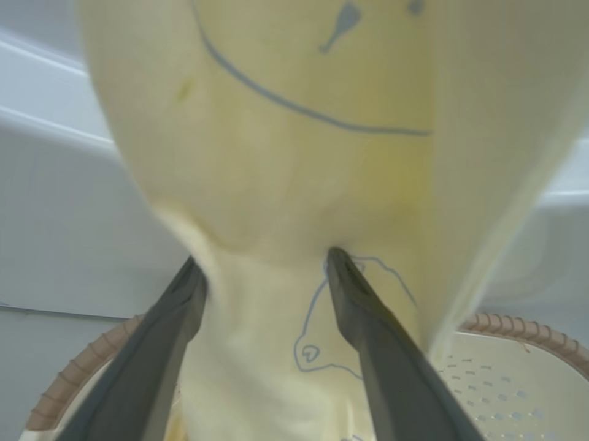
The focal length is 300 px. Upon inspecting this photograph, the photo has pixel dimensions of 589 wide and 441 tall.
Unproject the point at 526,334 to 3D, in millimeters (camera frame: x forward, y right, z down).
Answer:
(167, 126, 63)

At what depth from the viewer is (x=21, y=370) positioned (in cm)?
22.6

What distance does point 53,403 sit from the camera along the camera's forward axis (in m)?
0.13

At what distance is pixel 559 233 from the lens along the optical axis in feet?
0.42

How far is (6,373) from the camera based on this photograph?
0.728 ft

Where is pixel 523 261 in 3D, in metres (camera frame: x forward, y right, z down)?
(0.152, 0.112, 0.020)

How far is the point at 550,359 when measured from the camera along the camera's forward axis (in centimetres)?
16.5

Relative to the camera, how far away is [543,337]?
164 mm

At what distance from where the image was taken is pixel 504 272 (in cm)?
16.3

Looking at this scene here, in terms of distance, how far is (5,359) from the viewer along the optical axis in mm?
227

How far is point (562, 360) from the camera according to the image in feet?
0.53
